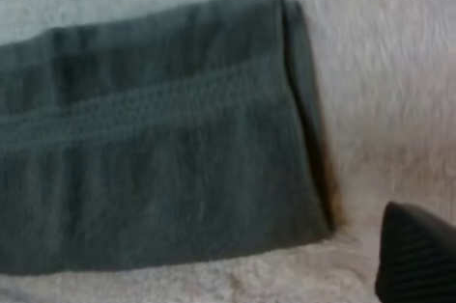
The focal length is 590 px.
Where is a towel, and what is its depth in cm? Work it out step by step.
Position in the image: (154, 139)
Edges: (68, 28), (100, 269)
Apparent size = √((100 - 68)² + (269 - 28)²) = 243 px
Physical size ≈ 14.5 cm
Depth = focal length × physical size / apparent size = 590 × 14.5 / 243 = 35.2 cm
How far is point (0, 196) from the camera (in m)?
0.364
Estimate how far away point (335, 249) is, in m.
0.288
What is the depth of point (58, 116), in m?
0.357
